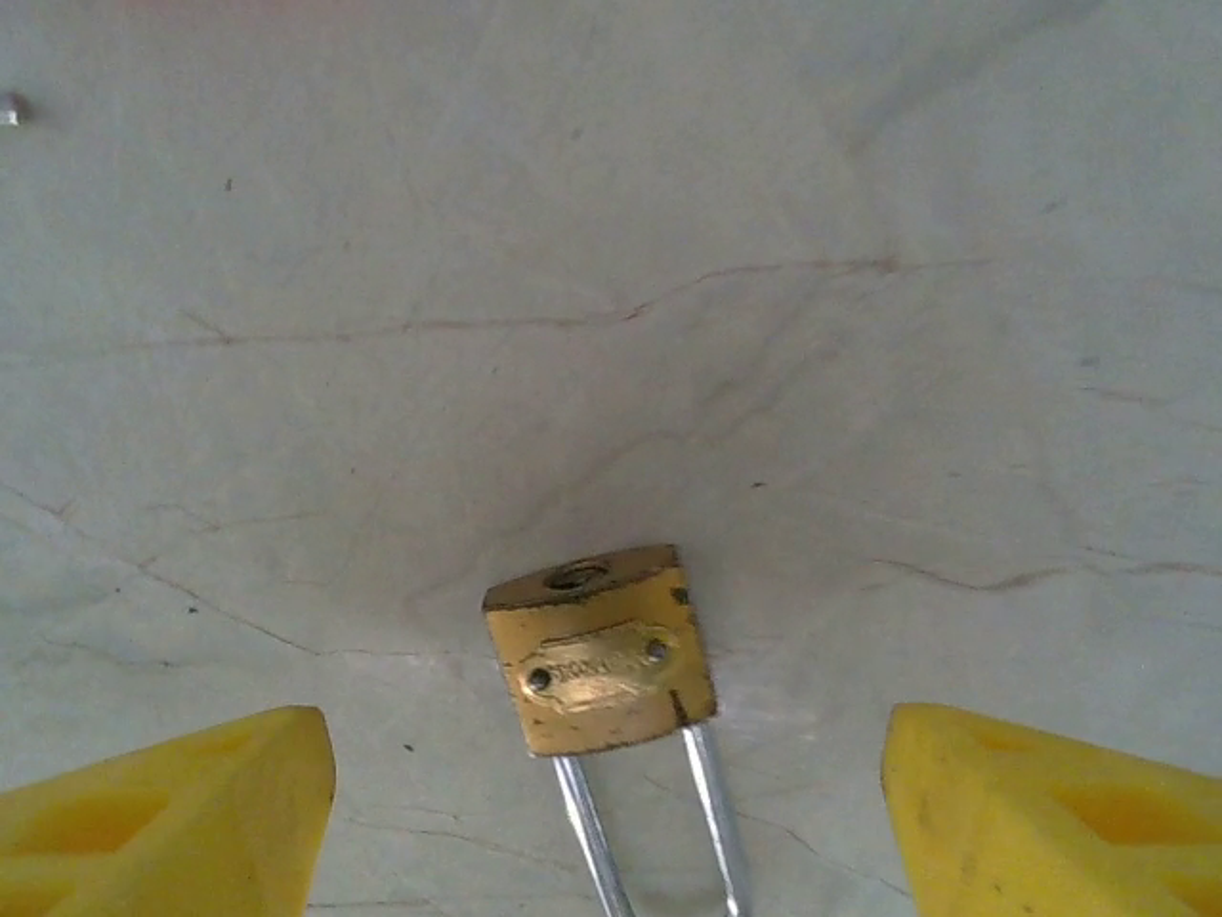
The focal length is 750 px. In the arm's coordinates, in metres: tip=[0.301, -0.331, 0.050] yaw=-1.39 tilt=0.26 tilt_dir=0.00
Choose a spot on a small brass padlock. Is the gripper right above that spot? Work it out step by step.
Small brass padlock: pixel (596, 650)
Where the gripper would land: (600, 684)
Error right in the picture ≈ 0.000 m
Error up in the picture ≈ 0.005 m
Picture right, in the arm's axes = (cos(yaw), sin(yaw)) = (cos(-1.39), sin(-1.39)) = (0.180, -0.984)
Picture up, in the arm's axes = (-sin(yaw), cos(yaw)) = (0.984, 0.180)
Move = error right · picture right + error up · picture up = 0.000 · (0.180, -0.984) + 0.005 · (0.984, 0.180) = (0.005, 0.001) m
New position = tip + move = (0.301, -0.331) + (0.005, 0.001) = (0.306, -0.330) m
Distance to move = √(0.005² + 0.001²) = 0.005 m
Lined up (within 0.02 m)? 0.005 < 0.02, so yes
